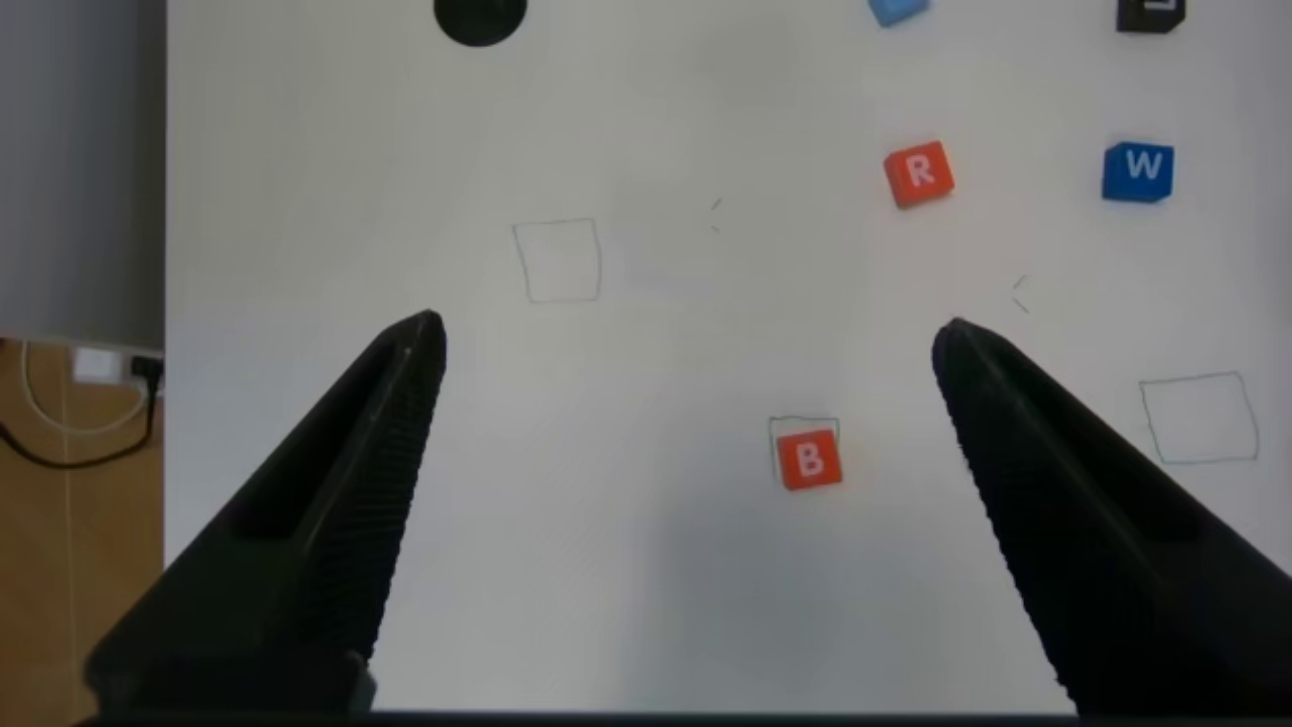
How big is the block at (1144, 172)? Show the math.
Actual span ≈ 3.6 cm
Endpoints: (1106, 170), (1172, 175)
Span in pixels = sqrt((1172 - 1106)^2 + (175 - 170)^2) = 66 px
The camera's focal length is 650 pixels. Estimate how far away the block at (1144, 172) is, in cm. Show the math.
Depth = focal length * actual span / span in pixels = 650 * 3.6 / 66 = 35.5 cm
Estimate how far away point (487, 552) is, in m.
0.373
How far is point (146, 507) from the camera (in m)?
1.099
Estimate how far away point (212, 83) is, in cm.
40.1
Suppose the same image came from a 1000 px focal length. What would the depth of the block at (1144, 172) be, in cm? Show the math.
Depth = focal length * actual span / span in pixels = 1000 * 3.6 / 66 = 54.5 cm
